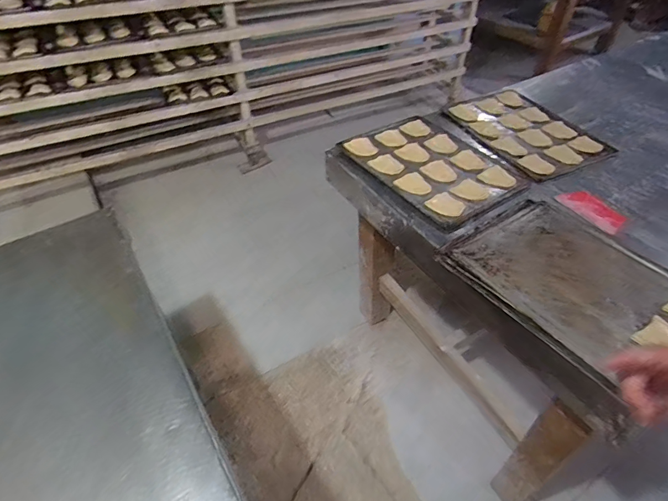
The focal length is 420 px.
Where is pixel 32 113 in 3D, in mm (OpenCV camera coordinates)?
(-1373, -629, 1990)

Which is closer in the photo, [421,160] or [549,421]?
[549,421]

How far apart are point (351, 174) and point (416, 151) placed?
21.5 cm

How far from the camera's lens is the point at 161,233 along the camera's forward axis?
2656 millimetres

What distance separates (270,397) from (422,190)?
1.021m

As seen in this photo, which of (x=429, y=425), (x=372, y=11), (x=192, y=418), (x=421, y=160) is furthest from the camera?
(x=372, y=11)

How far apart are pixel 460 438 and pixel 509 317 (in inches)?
38.70

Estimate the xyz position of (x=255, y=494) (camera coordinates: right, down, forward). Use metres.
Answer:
(-0.258, 0.807, 1.400)

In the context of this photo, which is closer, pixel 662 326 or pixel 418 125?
pixel 662 326

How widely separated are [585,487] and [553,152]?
42.27 inches

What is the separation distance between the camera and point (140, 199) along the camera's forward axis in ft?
8.343

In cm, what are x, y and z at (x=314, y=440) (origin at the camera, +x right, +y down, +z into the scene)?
(-6.8, 68.8, 151.9)

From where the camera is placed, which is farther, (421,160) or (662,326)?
(421,160)

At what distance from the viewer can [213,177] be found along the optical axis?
266.0 cm

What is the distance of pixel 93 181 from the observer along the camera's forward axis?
2.385 m

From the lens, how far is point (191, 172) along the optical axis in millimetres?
2583

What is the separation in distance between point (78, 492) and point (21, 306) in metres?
0.394

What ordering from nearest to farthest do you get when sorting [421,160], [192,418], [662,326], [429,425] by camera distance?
[192,418]
[662,326]
[421,160]
[429,425]

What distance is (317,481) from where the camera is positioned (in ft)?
4.472

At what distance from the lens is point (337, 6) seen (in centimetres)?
251.7

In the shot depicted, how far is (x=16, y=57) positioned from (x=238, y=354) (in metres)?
1.505

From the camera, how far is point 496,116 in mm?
1364

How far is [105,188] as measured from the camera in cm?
242.7
